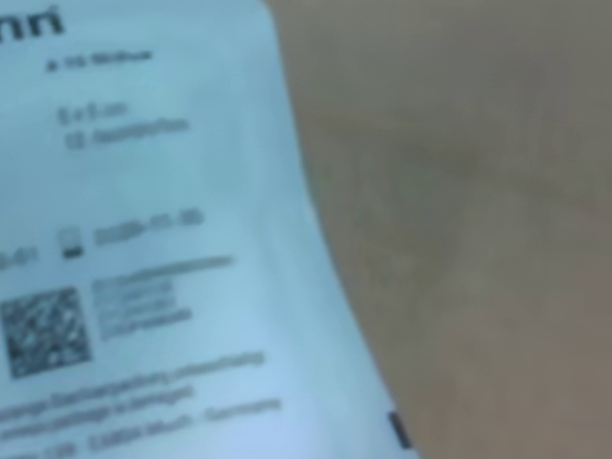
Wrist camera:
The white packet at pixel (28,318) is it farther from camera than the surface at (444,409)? No.
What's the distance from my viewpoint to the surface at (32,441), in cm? About 12.7 centimeters.
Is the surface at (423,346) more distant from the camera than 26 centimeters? No.
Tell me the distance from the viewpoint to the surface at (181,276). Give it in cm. About 13.6 centimeters.
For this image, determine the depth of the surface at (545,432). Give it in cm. About 16.6 centimeters.
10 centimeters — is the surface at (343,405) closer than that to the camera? No.
